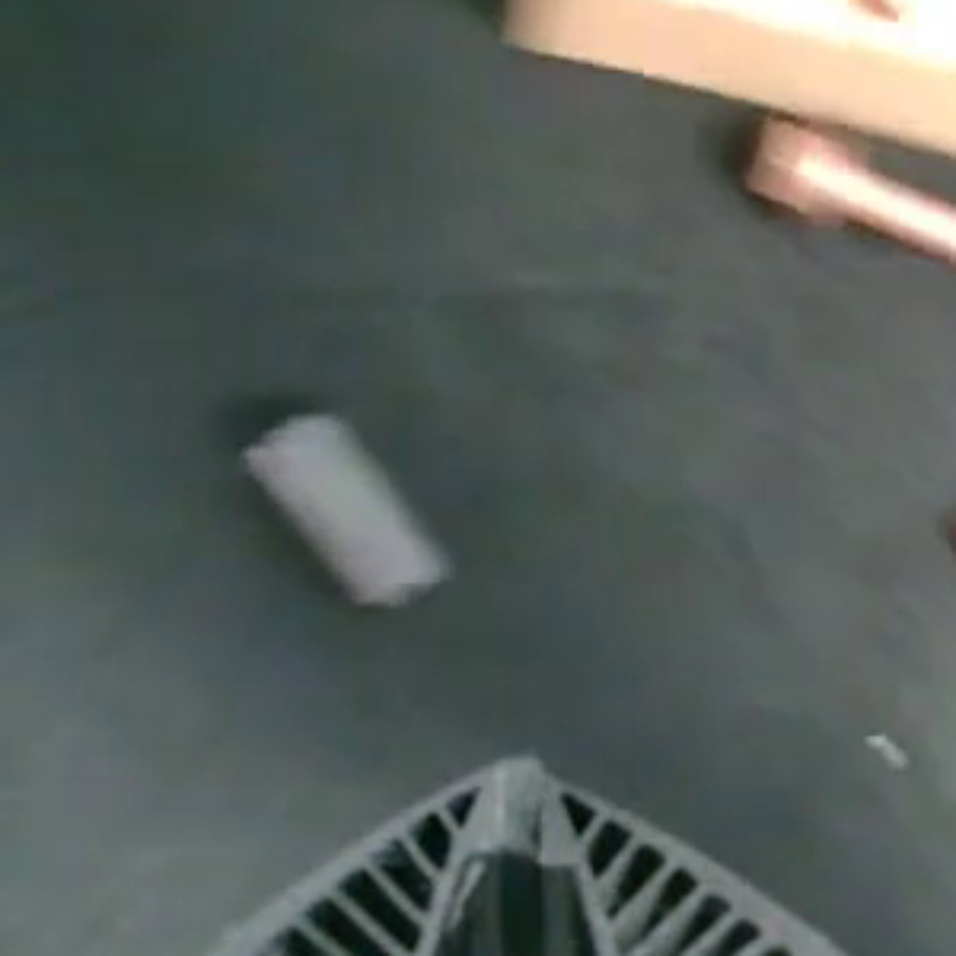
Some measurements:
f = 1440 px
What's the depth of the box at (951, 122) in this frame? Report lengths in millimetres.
roughly 285 mm

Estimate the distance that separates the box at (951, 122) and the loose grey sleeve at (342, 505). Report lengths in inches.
roughly 5.5 in

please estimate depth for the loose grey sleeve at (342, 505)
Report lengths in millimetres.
roughly 268 mm

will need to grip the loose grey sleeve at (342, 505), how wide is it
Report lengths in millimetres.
roughly 20 mm

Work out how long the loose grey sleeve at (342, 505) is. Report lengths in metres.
roughly 0.040 m

